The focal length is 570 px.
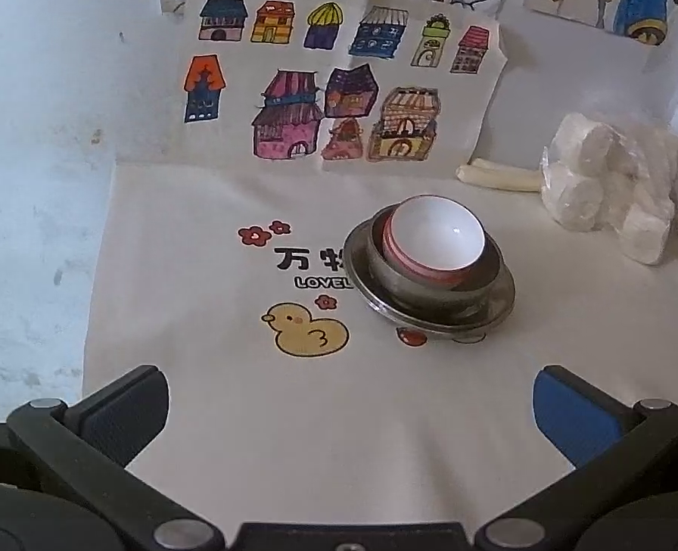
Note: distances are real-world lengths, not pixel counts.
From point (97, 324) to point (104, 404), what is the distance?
34.6cm

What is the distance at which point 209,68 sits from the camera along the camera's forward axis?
55.6 cm

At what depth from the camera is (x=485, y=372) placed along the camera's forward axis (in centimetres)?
47.4

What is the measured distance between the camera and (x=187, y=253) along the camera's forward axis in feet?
1.686

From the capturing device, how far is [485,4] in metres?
0.568

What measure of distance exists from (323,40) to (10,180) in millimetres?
400

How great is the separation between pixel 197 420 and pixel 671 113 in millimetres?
780

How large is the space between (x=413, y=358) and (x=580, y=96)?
0.452 meters

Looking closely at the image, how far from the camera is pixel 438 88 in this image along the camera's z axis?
2.070 ft

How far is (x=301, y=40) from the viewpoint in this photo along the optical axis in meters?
0.558

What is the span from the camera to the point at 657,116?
0.727 metres

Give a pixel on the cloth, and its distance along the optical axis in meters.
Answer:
[209, 417], 0.390 meters

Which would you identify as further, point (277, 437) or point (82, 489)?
point (277, 437)

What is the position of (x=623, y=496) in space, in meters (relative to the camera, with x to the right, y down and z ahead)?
(0.040, 0.032, 0.068)

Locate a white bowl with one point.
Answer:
(432, 243)

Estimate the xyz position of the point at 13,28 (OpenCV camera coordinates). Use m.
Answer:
(-0.337, -0.247, 0.469)

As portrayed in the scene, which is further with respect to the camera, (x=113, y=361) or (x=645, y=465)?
(x=113, y=361)

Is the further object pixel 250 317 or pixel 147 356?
pixel 250 317

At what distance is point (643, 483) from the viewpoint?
0.238ft

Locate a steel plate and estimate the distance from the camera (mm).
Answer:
(434, 325), 459 mm
